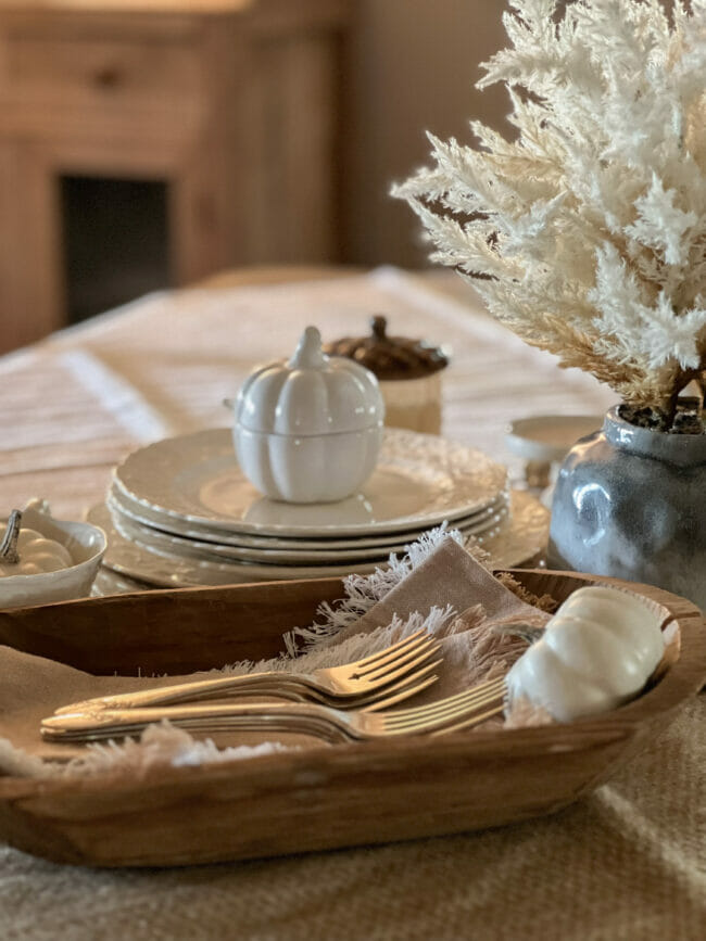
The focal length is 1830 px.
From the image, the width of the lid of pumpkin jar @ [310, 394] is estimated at 3 inches.
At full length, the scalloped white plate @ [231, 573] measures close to 10 inches.
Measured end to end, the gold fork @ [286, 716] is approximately 8 inches.
